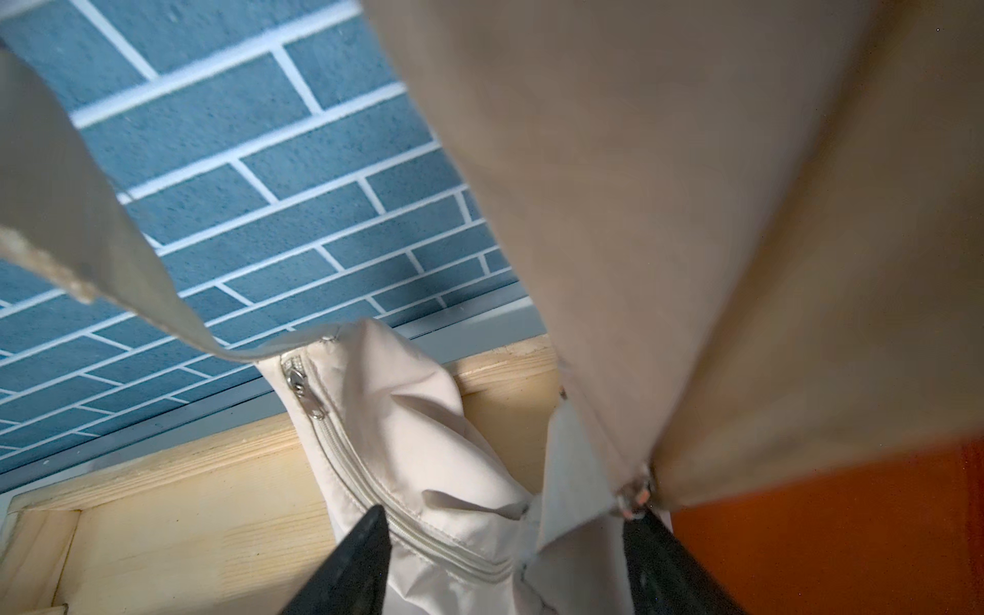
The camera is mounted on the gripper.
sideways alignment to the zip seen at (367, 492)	Left: 8.8 centimetres
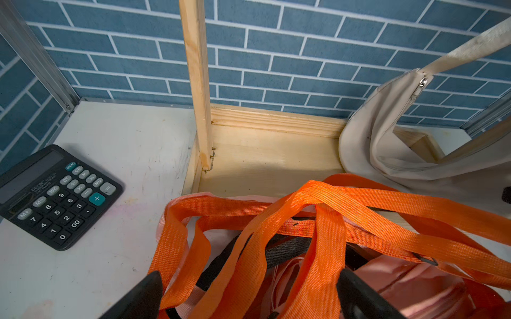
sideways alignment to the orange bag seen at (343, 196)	Right: 11.8 centimetres
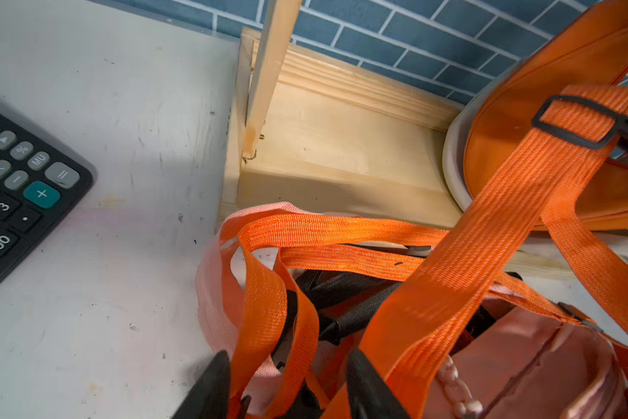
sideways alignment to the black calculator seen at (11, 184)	Left: 22.4 centimetres
